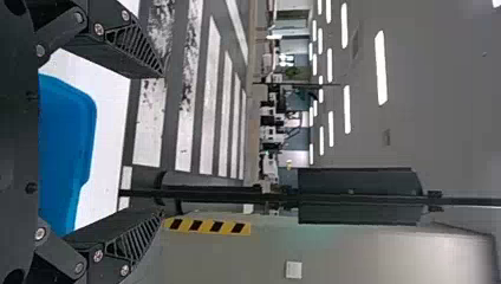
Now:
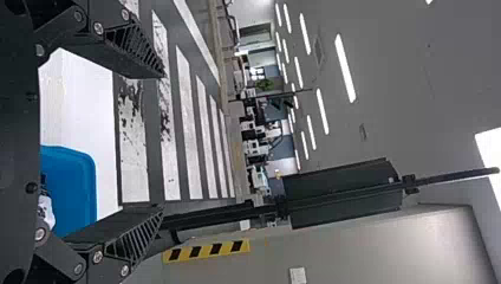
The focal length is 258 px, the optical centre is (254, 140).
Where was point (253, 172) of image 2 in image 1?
[265, 158]
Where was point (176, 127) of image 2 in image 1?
[197, 99]
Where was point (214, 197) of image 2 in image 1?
[223, 175]
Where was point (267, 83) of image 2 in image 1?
[295, 71]
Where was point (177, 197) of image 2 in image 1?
[187, 168]
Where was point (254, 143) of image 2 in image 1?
[271, 130]
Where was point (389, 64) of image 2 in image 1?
[432, 70]
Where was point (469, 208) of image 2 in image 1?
[491, 239]
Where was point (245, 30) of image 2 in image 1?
[282, 13]
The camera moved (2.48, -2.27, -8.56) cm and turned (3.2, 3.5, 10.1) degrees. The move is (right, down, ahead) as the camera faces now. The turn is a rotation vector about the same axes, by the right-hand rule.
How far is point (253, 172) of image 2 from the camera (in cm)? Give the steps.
In image 1: (265, 158)
Lens distortion: small
Corrected for the turn = (265, 158) rotated by (-3.2, -3.5, -10.1) degrees = (254, 172)
Parallax in x = 254 − 253 = 1 px, too small to triangulate
Depth by eye ≈ 933.9 cm
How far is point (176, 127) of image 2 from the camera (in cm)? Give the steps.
In image 1: (197, 99)
Lens distortion: small
Corrected for the turn = (197, 99) rotated by (-3.2, -3.5, -10.1) degrees = (176, 125)
Parallax in y = 125 − 127 = -2 px, too small to triangulate
Depth by eye ≈ 322.1 cm
